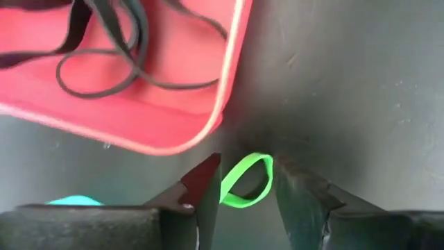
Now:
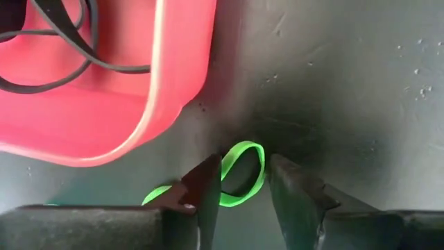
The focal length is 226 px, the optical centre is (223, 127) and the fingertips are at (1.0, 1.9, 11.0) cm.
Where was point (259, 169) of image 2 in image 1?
[267, 179]
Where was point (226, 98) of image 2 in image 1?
[243, 116]
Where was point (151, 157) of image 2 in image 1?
[177, 161]
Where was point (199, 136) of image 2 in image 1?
[217, 146]
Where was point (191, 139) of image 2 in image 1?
[210, 148]
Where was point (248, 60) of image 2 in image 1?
[264, 87]
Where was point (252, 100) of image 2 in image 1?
[265, 119]
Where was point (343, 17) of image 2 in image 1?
[339, 60]
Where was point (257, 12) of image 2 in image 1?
[273, 51]
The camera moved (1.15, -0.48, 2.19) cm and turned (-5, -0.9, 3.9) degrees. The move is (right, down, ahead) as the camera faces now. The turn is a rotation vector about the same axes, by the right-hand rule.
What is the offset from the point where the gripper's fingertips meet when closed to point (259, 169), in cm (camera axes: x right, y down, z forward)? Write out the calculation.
Same point in image 1: (267, 179)
Lens distortion: small
Corrected for the turn = (267, 179) rotated by (5, 0.9, -3.9) degrees = (273, 156)
Shift in x = 273 − 259 = 14 px
Pixels from centre = 273 − 223 = 50 px
Depth = (focal length × move right − pixels from centre × move ahead) / shift = (226 × 1.15 − 50 × 2.19) / 14 = (259.9 − 109.5) / 14 = 150.4 / 14 = 10.7 cm
Right of the camera = (x − centre x) × depth / focal length = (259 − 223) × 10.7 / 226 = 1.7 cm
Down from the camera = (y − centre y) × depth / focal length = (169 − 127) × 10.7 / 226 = 2.0 cm
Offset = (right, down, depth) − fingertips = (1.7, 2.0, 10.7) − (1.0, 1.9, 11.0) = (0.7, 0.1, -0.3) cm
Between the fingers? yes
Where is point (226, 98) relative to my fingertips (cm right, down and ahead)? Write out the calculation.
Same point in image 1: (243, 116)
Lens distortion: small
Corrected for the turn = (243, 116) rotated by (5, 0.9, -3.9) degrees = (245, 95)
Shift in x = 245 − 226 = 19 px
Pixels from centre = 245 − 223 = 22 px
Depth = (focal length × move right − pixels from centre × move ahead) / shift = (226 × 1.15 − 22 × 2.19) / 19 = (259.9 − 48.18) / 19 = 211.72 / 19 = 11.1 cm
Right of the camera = (x − centre x) × depth / focal length = (226 − 223) × 11.1 / 226 = 0.1 cm
Down from the camera = (y − centre y) × depth / focal length = (98 − 127) × 11.1 / 226 = -1.4 cm
Offset = (right, down, depth) − fingertips = (0.1, -1.4, 11.1) − (1.0, 1.9, 11.0) = (-0.9, -3.3, 0.1) cm
Between the fingers? no
